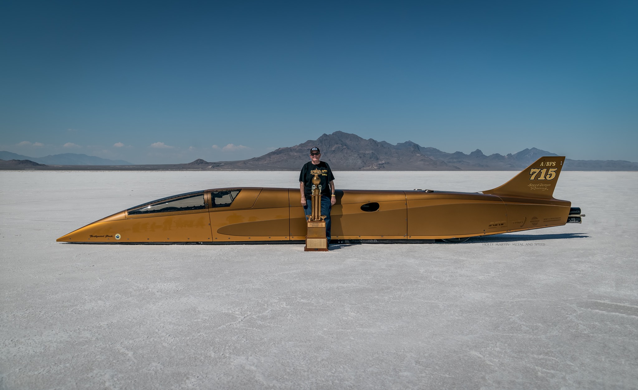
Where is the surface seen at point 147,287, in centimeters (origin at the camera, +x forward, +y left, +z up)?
(463, 214, -116)

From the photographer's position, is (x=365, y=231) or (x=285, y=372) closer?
(x=285, y=372)

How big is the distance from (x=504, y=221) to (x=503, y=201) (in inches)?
15.7

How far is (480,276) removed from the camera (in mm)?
5066

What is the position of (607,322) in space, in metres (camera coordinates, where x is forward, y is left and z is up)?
(3.62, -2.82, -1.24)

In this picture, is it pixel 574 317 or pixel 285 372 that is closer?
pixel 285 372

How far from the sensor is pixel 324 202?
6.82 metres

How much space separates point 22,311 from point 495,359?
15.2ft

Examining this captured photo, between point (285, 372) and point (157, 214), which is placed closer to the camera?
point (285, 372)

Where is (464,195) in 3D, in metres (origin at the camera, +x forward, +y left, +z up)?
(7.33, -2.89, -0.02)

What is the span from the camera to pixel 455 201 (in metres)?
7.15

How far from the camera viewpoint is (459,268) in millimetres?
5473

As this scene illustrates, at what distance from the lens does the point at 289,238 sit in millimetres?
6973

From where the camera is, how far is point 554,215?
748 centimetres

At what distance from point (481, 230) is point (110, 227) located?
705cm

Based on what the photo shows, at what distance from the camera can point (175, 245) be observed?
6.93m

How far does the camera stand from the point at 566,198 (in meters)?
17.7

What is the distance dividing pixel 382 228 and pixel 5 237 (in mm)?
7877

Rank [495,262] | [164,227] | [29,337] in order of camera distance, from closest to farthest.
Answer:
[29,337], [495,262], [164,227]

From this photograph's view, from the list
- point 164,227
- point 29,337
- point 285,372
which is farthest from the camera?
point 164,227

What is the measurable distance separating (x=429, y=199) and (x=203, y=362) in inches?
211

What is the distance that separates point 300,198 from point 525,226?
4489mm

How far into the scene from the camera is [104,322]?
3.61m
